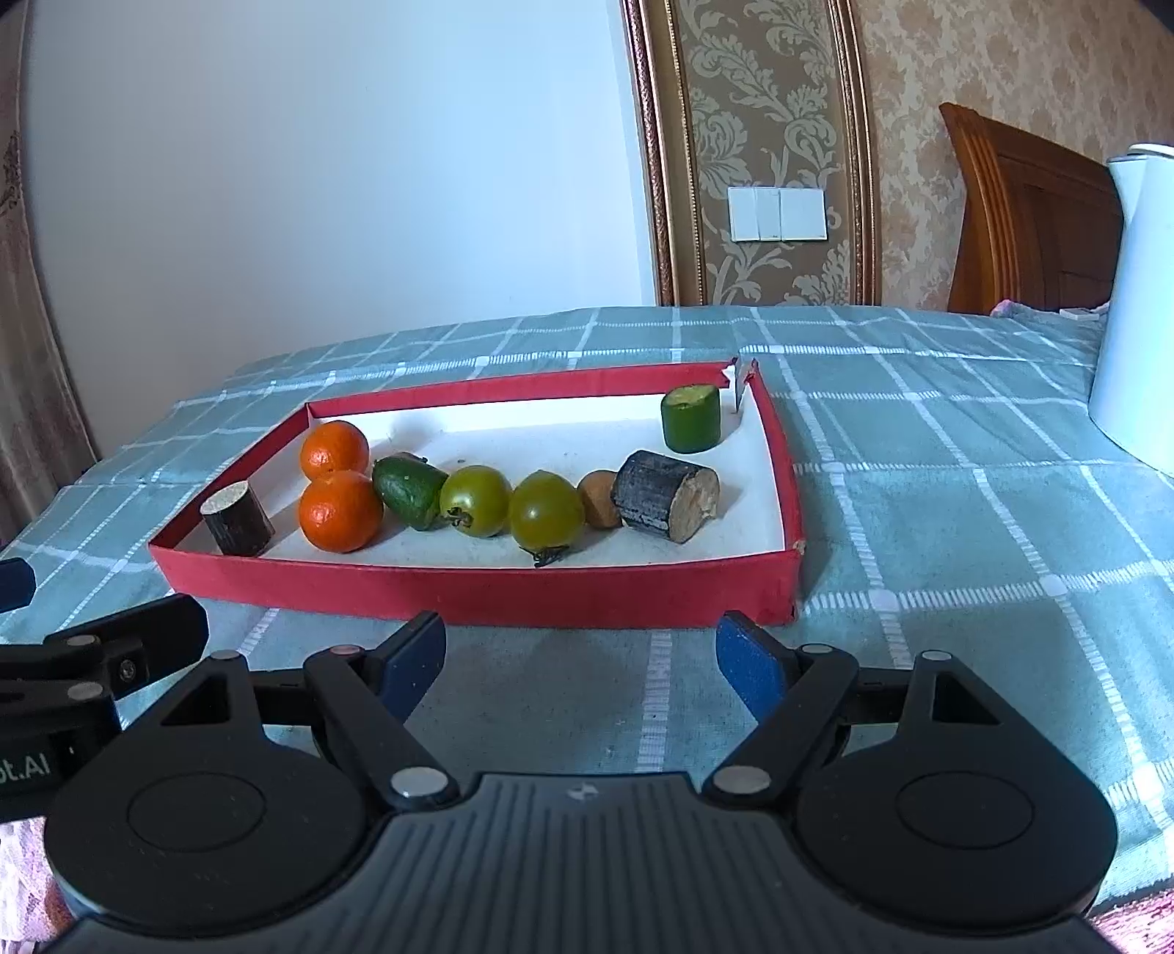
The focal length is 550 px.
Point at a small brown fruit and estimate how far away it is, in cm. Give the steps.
Location: (601, 514)
Edges: (595, 471), (601, 529)
Apparent size = √((601 − 595)² + (529 − 471)²) = 58 px
Physical size ≈ 2.6 cm
Depth = focal length × physical size / apparent size = 550 × 2.6 / 58 = 24.7 cm
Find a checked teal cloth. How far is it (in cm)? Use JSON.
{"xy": [972, 518], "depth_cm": 22.3}
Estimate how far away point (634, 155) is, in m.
0.737
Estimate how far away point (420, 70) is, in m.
0.669
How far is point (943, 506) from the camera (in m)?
0.235
